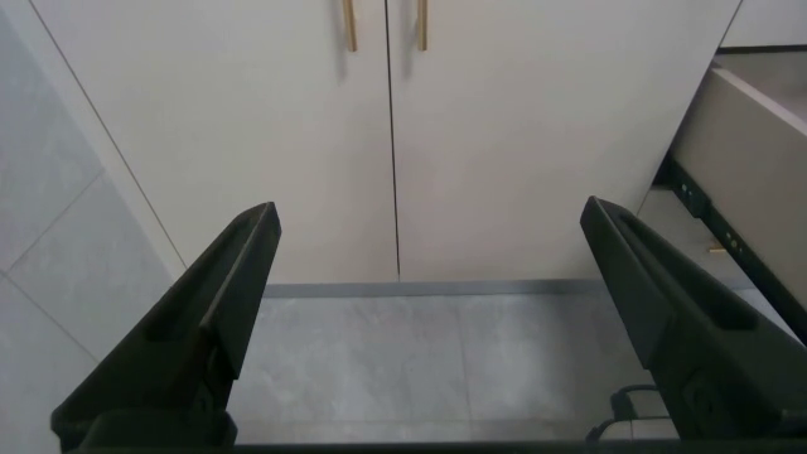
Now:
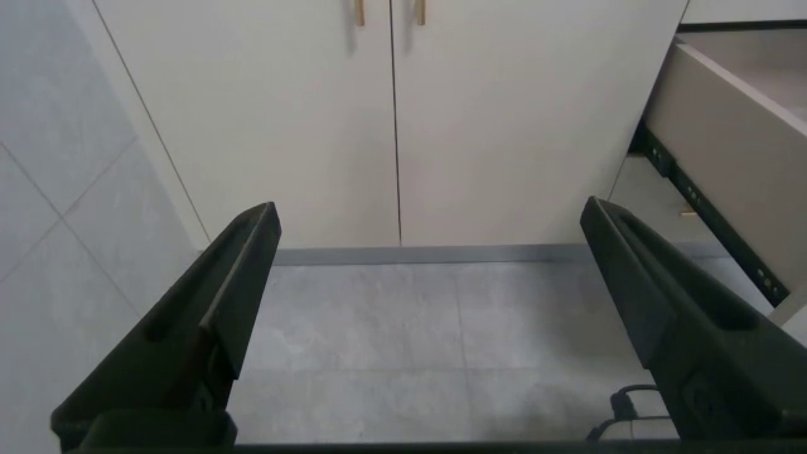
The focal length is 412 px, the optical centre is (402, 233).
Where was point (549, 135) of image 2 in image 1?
[564, 167]
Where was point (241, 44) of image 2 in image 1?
[216, 71]
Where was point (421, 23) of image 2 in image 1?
[423, 48]
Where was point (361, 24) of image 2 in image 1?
[353, 50]
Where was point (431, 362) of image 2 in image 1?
[433, 412]
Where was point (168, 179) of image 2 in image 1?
[141, 214]
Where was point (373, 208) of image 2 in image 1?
[369, 243]
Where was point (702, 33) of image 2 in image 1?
[740, 55]
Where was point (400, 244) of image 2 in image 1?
[398, 279]
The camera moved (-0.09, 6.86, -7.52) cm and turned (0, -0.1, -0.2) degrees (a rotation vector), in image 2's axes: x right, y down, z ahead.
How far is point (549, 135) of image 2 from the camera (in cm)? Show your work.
In image 1: (564, 167)
Lens distortion: small
Without the rotation = (564, 167) rotated by (0, 0.1, 0.2) degrees = (565, 168)
Parallax in y = 168 - 135 = 33 px
Pixels from centre = 168 - 233 = -65 px
Depth = (focal length * move down - pixels from centre * move ahead) / parallax = (412 * 6.86 - (-65) * (-7.52)) / 33 = (2826.32 - 488.8) / 33 = 2337.52 / 33 = 70.8 cm
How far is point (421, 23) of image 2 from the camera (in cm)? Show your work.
In image 1: (423, 48)
Lens distortion: small
Without the rotation = (423, 48) rotated by (0, 0.1, 0.2) degrees = (424, 48)
Parallax in y = 48 - 23 = 25 px
Pixels from centre = 48 - 233 = -185 px
Depth = (focal length * move down - pixels from centre * move ahead) / parallax = (412 * 6.86 - (-185) * (-7.52)) / 25 = (2826.32 - 1391.2) / 25 = 1435.12 / 25 = 57.4 cm
